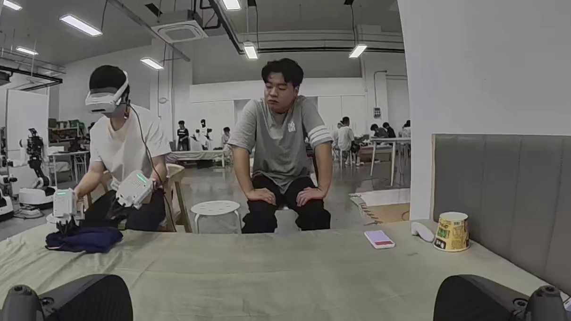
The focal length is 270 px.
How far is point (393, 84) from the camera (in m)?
8.112
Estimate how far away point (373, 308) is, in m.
0.515
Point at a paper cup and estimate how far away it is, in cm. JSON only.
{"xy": [451, 237], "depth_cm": 73.5}
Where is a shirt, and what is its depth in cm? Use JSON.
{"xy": [278, 136], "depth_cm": 143.6}
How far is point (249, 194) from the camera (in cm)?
130.9
